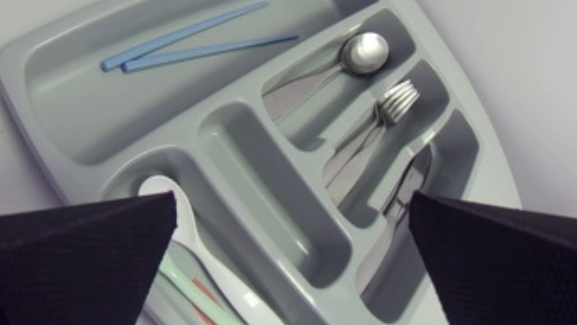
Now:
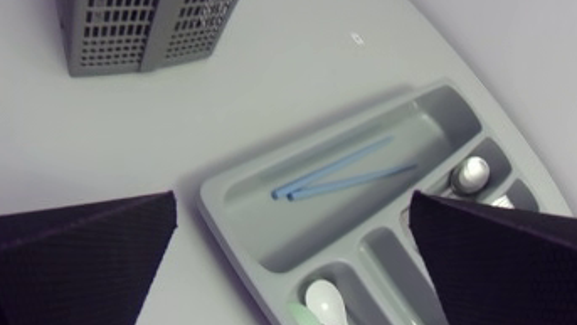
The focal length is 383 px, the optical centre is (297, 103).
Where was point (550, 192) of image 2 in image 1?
[461, 82]
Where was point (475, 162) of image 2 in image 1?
[371, 38]
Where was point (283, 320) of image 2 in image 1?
hidden
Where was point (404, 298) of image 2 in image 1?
[275, 199]
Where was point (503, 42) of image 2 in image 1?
out of view
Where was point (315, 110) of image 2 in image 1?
out of view
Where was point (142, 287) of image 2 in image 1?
on the gripper
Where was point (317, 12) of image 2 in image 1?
out of view
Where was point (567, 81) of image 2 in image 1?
out of view
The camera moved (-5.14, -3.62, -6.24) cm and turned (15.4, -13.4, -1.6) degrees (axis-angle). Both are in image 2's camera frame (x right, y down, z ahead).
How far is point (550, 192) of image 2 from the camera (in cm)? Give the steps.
In image 1: (461, 82)
Lens distortion: too large to triangulate
Depth ≈ 55.1 cm
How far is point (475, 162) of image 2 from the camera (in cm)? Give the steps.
In image 1: (371, 38)
Lens distortion: too large to triangulate
Depth ≈ 42.7 cm
